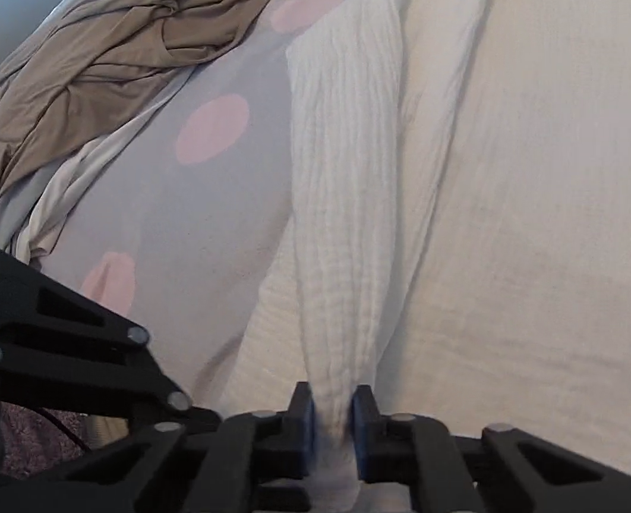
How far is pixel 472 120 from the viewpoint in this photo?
9.87 inches

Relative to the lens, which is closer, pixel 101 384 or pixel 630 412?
pixel 101 384

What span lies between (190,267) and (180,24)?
271mm

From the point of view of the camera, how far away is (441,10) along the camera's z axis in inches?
10.03

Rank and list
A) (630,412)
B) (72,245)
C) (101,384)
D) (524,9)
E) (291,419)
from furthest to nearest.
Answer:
1. (72,245)
2. (524,9)
3. (630,412)
4. (101,384)
5. (291,419)

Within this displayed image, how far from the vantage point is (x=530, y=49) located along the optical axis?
0.863 ft

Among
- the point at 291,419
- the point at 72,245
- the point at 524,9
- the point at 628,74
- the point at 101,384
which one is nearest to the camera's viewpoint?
the point at 291,419

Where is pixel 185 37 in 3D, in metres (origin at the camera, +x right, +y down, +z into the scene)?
(-0.125, -0.211, 0.379)

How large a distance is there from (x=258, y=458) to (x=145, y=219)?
0.904 feet

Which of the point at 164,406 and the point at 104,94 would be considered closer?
the point at 164,406

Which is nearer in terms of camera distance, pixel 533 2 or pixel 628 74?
pixel 628 74

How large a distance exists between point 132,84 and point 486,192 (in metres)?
0.330

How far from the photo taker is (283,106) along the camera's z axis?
0.317 meters

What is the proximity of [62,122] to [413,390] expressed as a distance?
0.382 meters

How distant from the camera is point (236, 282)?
25.8cm

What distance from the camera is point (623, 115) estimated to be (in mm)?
215

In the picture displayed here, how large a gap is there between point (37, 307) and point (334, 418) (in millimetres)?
98

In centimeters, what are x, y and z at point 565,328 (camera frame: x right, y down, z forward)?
(11.2, 3.1, 17.7)

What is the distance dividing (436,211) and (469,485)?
0.181m

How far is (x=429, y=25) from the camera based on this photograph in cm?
25.0

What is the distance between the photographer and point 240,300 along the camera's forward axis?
25.1cm

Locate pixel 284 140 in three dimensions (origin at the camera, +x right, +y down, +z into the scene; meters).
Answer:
(-0.021, -0.079, 0.298)

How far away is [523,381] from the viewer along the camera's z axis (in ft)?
0.571
